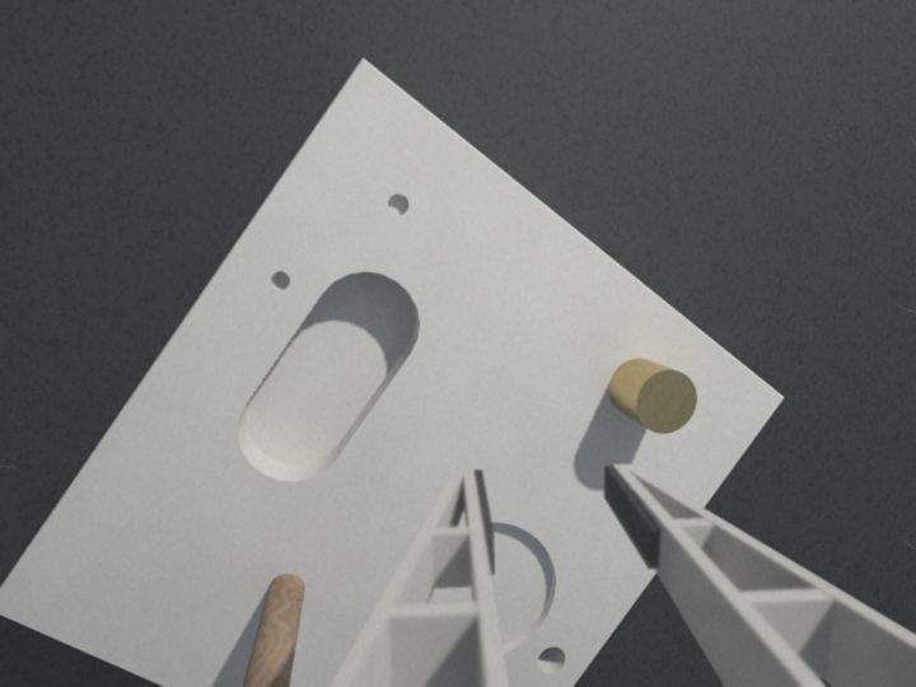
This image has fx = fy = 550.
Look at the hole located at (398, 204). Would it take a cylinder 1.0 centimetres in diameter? nope
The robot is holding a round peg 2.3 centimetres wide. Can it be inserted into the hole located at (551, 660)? nope
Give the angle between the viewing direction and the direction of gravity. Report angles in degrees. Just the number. 14
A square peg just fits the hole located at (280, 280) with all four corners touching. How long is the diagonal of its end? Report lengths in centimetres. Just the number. 0.6
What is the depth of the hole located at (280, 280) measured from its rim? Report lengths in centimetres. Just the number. 0.4
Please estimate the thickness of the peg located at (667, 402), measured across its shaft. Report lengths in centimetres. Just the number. 2.1
